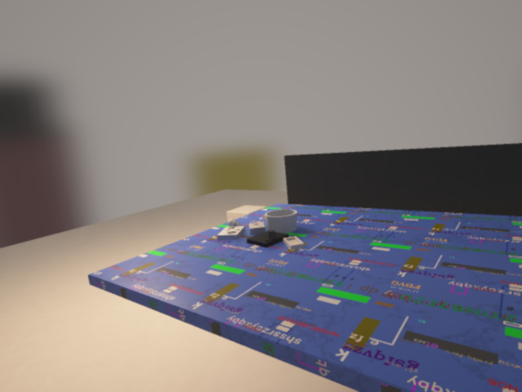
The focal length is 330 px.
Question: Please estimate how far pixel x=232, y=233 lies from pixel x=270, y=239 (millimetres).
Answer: 149 mm

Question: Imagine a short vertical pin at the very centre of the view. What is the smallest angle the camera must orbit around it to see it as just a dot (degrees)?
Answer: 80 deg

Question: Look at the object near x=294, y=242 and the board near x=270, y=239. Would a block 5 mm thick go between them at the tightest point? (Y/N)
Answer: Y

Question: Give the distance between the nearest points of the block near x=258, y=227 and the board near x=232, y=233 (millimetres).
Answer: 15 mm

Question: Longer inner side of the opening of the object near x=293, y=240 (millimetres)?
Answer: 65 mm

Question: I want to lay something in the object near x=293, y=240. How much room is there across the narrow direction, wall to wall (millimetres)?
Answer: 30 mm

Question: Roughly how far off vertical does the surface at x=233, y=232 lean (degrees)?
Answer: 88 deg

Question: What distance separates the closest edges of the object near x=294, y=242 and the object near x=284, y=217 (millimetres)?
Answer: 81 mm

